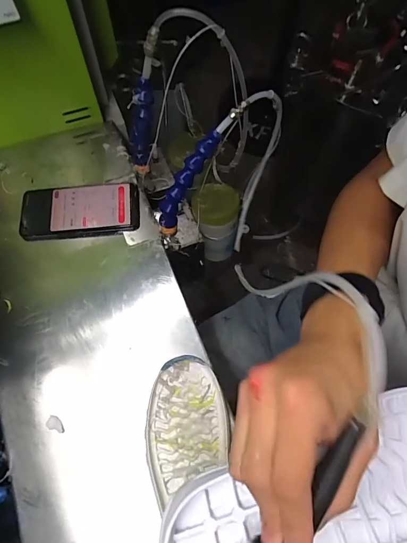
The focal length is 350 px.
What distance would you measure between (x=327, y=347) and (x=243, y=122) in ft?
1.088

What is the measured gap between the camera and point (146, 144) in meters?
0.488

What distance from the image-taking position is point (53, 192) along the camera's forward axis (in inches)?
19.69

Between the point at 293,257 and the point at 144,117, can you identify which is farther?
the point at 293,257

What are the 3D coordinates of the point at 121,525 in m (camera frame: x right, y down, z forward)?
(-0.084, 0.260, 0.363)

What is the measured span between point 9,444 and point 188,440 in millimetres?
194

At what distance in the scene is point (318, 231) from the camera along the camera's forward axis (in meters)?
1.182

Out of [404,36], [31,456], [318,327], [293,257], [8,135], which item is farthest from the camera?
[293,257]

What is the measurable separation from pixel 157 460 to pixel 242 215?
356 mm

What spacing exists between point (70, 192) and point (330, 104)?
57.1 centimetres

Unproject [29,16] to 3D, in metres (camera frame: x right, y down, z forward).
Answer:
(-0.196, -0.287, 0.400)

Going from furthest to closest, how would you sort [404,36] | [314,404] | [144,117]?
[404,36], [144,117], [314,404]

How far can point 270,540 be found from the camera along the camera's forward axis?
0.202 meters

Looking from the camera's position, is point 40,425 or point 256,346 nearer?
point 40,425

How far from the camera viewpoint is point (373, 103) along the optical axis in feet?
2.720

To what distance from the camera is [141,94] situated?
1.383ft

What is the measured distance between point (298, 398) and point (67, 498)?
12.28 inches

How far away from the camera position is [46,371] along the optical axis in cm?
41.6

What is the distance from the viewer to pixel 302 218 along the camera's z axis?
1.148 meters

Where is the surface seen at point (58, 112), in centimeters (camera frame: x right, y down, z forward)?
(-21.5, -23.4, 52.4)

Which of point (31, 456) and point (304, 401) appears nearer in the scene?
point (304, 401)

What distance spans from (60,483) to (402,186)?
1.438ft

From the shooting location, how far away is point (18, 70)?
453 mm
